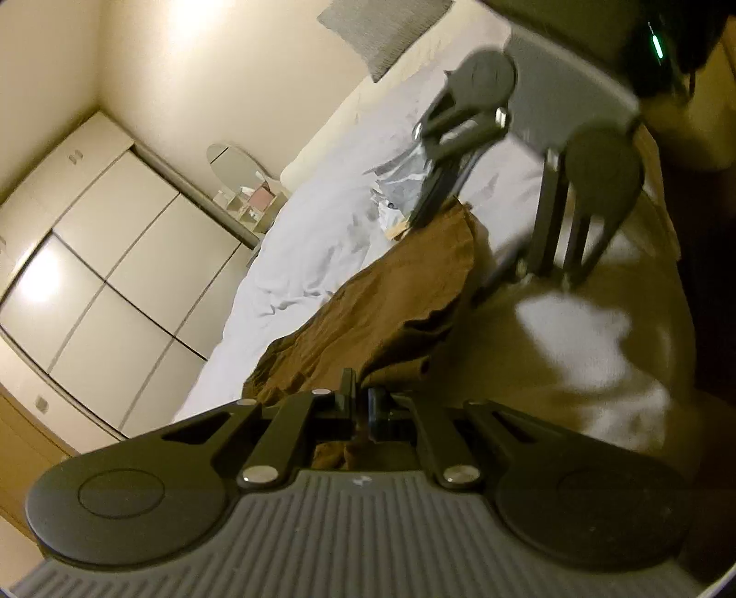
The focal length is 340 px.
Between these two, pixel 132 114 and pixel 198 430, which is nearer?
pixel 198 430

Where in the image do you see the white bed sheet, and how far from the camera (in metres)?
(313, 239), 0.661 metres

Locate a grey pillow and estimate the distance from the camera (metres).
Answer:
[381,27], 0.903 metres

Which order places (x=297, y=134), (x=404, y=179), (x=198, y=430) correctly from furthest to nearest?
(x=297, y=134), (x=404, y=179), (x=198, y=430)

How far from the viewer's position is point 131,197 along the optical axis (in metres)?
1.965

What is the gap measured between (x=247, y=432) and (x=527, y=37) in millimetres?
185

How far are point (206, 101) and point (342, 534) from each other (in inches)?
86.10

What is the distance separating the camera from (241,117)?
165.0 centimetres

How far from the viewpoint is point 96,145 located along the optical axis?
1838 millimetres

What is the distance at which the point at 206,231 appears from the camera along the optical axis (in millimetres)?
2254

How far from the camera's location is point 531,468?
0.054 metres

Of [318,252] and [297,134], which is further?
[297,134]

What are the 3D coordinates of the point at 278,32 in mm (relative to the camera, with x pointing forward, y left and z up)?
(1164, 390, 1185)

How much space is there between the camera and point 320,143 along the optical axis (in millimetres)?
1439

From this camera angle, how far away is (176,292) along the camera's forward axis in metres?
2.039

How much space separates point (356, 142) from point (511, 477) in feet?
3.288

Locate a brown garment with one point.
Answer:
(391, 299)

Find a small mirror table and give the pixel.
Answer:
(239, 183)

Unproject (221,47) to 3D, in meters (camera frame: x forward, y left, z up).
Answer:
(1.302, 0.750, 1.282)

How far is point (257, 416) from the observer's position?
8.5 cm
